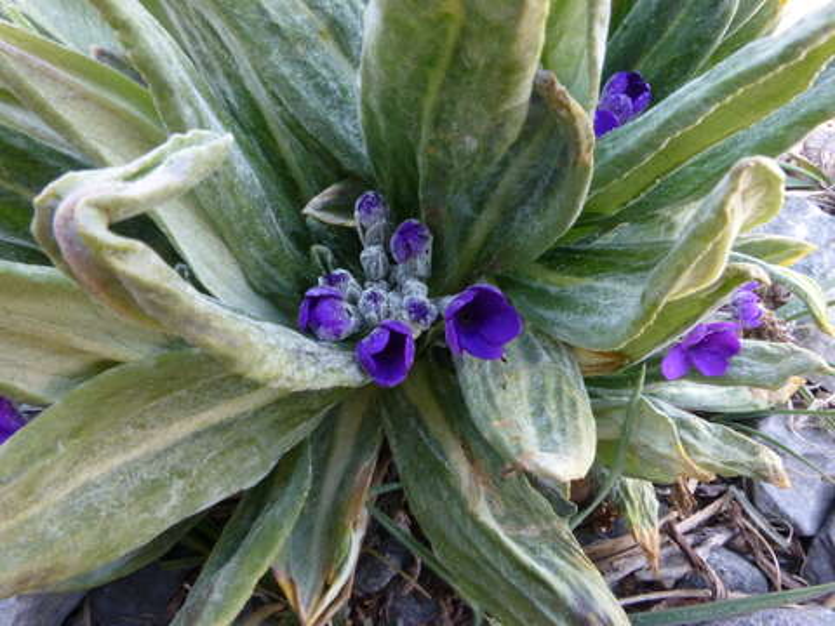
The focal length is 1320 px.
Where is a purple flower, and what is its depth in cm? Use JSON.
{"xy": [703, 350], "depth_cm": 26.0}
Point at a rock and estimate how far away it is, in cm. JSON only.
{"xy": [729, 572], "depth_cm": 30.9}
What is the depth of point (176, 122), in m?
0.228
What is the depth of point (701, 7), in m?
0.263
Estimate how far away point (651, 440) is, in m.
0.255
